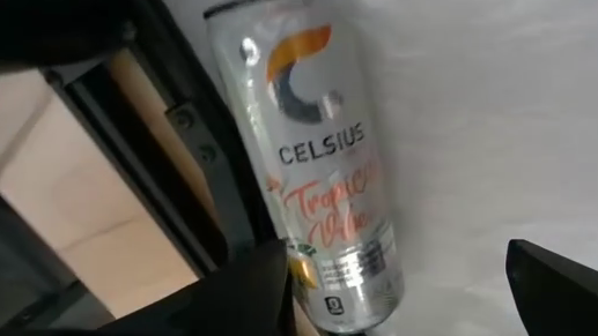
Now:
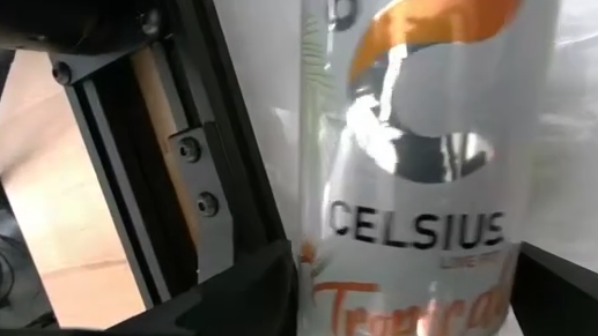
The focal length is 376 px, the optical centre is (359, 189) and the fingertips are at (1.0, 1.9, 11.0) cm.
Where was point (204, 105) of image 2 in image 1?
[185, 85]
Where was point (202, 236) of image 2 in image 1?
[209, 176]
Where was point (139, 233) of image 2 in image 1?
[152, 190]
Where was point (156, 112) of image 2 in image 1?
[143, 97]
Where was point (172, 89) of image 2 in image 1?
[155, 78]
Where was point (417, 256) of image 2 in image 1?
[330, 158]
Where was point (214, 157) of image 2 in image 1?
[204, 120]
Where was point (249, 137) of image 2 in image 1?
[222, 105]
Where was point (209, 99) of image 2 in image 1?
[187, 81]
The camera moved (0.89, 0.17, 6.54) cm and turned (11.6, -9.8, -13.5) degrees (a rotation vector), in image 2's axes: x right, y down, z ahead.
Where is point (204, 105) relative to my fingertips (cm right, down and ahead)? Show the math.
Same point in image 1: (185, 85)
Lens distortion: small
Corrected for the turn = (185, 85) rotated by (-11.6, 9.8, 13.5) degrees = (280, 140)
Parallax in x = 280 - 204 = 76 px
Pixels from centre = 280 - 359 = -79 px
Depth = (focal length * move right - pixels from centre * move ahead) / parallax = (376 * 0.89 - (-79) * 6.54) / 76 = (334.64 - (-516.66)) / 76 = 851.3 / 76 = 11.2 cm
Right of the camera = (x - centre x) * depth / focal length = (204 - 359) * 11.2 / 376 = -4.6 cm
Down from the camera = (y - centre y) * depth / focal length = (105 - 189) * 11.2 / 376 = -2.5 cm
Offset = (right, down, depth) - fingertips = (-4.6, -2.5, 11.2) - (1.0, 1.9, 11.0) = (-5.6, -4.4, 0.2) cm
Between the fingers? no
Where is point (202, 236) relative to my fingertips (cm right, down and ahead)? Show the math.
Same point in image 1: (209, 176)
Lens distortion: small
Corrected for the turn = (209, 176) rotated by (-11.6, 9.8, 13.5) degrees = (277, 225)
Parallax in x = 277 - 202 = 75 px
Pixels from centre = 277 - 359 = -82 px
Depth = (focal length * move right - pixels from centre * move ahead) / parallax = (376 * 0.89 - (-82) * 6.54) / 75 = (334.64 - (-536.28)) / 75 = 870.92 / 75 = 11.6 cm
Right of the camera = (x - centre x) * depth / focal length = (202 - 359) * 11.6 / 376 = -4.8 cm
Down from the camera = (y - centre y) * depth / focal length = (236 - 189) * 11.6 / 376 = 1.4 cm
Offset = (right, down, depth) - fingertips = (-4.8, 1.4, 11.6) - (1.0, 1.9, 11.0) = (-5.8, -0.5, 0.6) cm
Between the fingers? no
